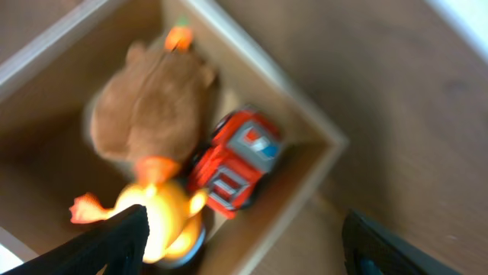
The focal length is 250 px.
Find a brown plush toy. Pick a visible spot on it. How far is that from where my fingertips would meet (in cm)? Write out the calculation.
Where the fingertips would meet: at (241, 227), depth: about 9.5 cm
Brown plush toy: at (149, 110), depth: about 17.2 cm
Ahead = object depth - fingertip depth = 17.2 - 9.5 = 7.7 cm
Right of the fingertips: about -6.4 cm
Down from the fingertips: about -5.3 cm
Straight-line distance = sqrt(ahead^2 + right^2 + down^2) = sqrt(7.7^2 + (-6.4)^2 + (-5.3)^2) = 11.3 cm
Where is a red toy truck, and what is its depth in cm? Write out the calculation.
Location: (232, 164)
Edges: (208, 195), (265, 118)
Apparent size = sqrt((265 - 208)^2 + (195 - 118)^2) = 96 px
True size: about 8.6 cm
Distance from the camera = focal length * true size / apparent size = 250 * 8.6 / 96 = 22.4 cm
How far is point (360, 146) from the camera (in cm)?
31.8
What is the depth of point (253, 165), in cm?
21.4
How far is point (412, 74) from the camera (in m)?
0.349
